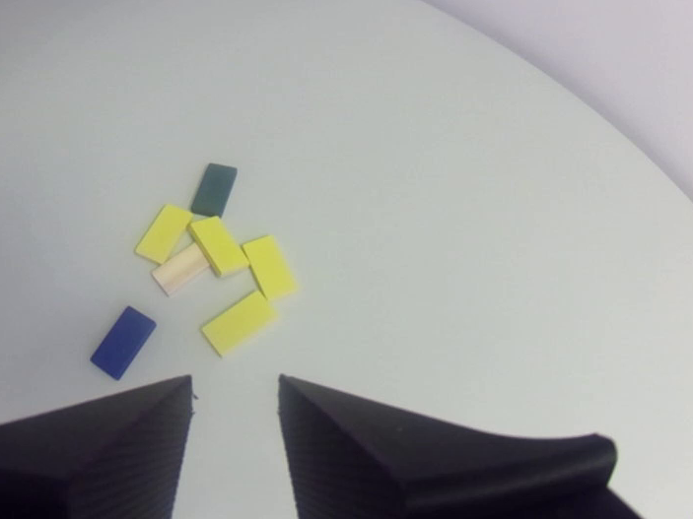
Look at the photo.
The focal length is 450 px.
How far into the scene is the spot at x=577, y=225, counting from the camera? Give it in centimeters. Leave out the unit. 36
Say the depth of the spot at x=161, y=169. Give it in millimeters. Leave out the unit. 301
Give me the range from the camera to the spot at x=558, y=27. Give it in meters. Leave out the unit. 0.43
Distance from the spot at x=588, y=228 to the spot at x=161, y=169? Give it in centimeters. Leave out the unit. 35
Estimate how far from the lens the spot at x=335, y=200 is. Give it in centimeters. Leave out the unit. 32
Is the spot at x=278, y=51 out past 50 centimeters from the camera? No
